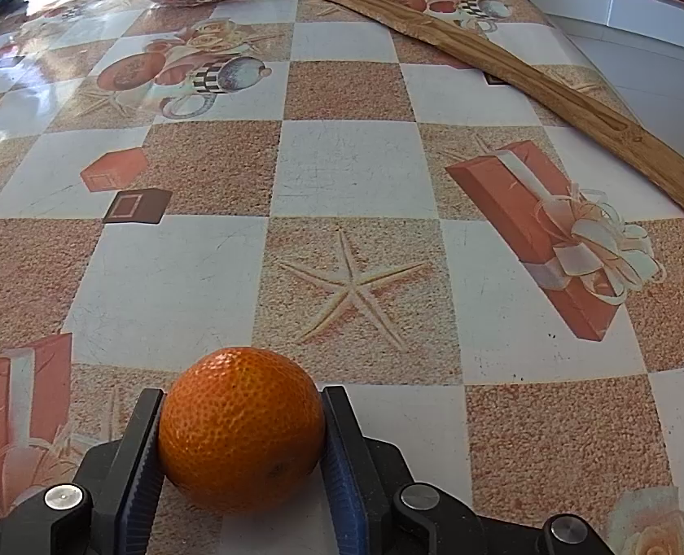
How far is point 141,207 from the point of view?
0.590ft

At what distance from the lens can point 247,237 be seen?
17.1 centimetres

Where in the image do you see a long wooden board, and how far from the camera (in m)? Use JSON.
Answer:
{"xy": [506, 66], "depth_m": 0.242}

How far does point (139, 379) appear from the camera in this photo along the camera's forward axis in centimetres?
13.3

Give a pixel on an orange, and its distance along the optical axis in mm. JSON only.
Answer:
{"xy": [242, 427], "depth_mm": 91}

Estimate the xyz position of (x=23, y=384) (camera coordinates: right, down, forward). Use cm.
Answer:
(-9.5, 3.4, 12.8)

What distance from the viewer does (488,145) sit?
0.693ft

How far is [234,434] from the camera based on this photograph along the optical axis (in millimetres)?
90

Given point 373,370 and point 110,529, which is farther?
point 373,370

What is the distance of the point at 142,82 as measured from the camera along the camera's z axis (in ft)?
0.824

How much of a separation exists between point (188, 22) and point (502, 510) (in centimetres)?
34.8

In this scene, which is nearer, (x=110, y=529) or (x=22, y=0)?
(x=110, y=529)

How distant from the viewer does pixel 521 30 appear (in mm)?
296

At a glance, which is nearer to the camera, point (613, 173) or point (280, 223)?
point (280, 223)

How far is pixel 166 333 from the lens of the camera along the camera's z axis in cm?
14.3

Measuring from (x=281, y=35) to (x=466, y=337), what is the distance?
234mm

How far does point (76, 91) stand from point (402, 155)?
0.190 meters

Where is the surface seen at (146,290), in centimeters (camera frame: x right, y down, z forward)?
(-6.3, 0.4, 15.3)

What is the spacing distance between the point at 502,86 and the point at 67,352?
0.785ft
